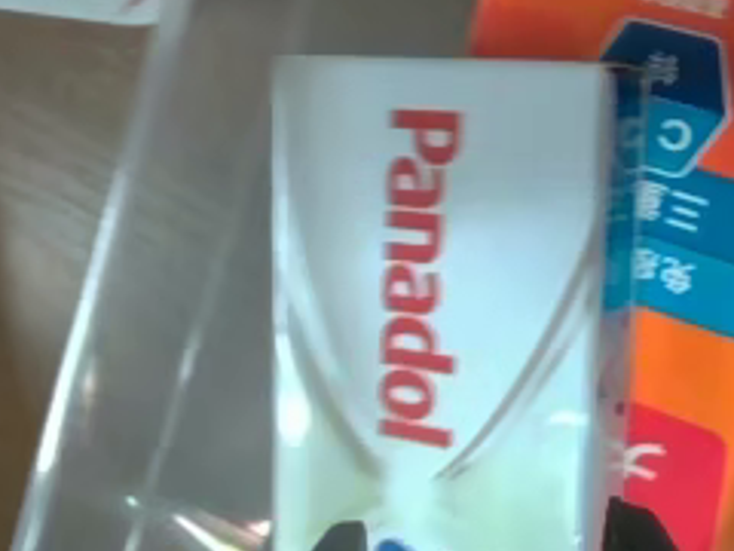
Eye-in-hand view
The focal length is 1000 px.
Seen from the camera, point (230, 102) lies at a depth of 292 millimeters.
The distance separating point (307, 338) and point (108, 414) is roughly 202 millimeters.
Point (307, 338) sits 148 millimeters from the camera.
